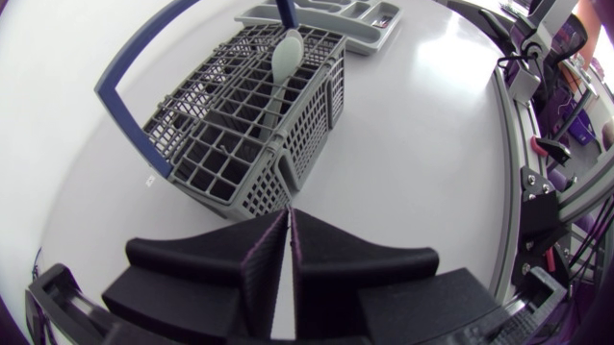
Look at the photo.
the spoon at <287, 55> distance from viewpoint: 166 mm
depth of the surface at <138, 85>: 443 mm
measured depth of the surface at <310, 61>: 187 mm
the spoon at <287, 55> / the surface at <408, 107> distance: 220 mm
